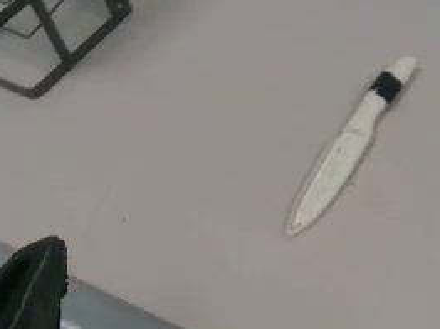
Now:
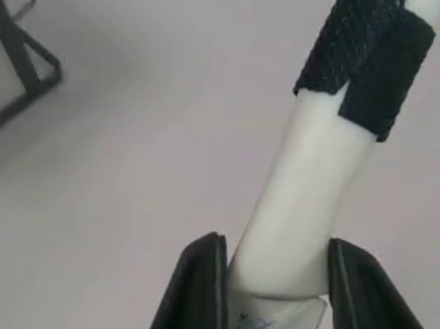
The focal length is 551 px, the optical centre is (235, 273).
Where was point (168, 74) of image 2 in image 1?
out of view
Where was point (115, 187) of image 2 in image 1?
[179, 54]
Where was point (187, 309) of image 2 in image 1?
on the gripper
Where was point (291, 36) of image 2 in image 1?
out of view
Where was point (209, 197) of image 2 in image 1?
[244, 45]
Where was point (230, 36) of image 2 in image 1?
out of view
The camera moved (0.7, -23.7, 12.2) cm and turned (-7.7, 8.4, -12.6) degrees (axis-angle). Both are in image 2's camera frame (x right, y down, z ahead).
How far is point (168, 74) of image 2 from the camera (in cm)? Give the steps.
In image 1: out of view, so can't triangulate
Depth by eye ~ 40.9 cm
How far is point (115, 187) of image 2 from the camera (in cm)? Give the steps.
In image 1: (179, 54)
Lens distortion: small
With the camera's turn undone = (179, 54) rotated by (7.7, -8.4, 12.6) degrees = (152, -59)
Shift in y = -59 - 187 = -246 px
Pixels from centre = -59 - 273 = -332 px
Depth = (focal length * move down - pixels from centre * move ahead) / shift = (551 * (-23.7) - (-332) * 12.2) / (-246) = (-13058.7 - (-4050.4)) / (-246) = -9008.3 / (-246) = 36.6 cm
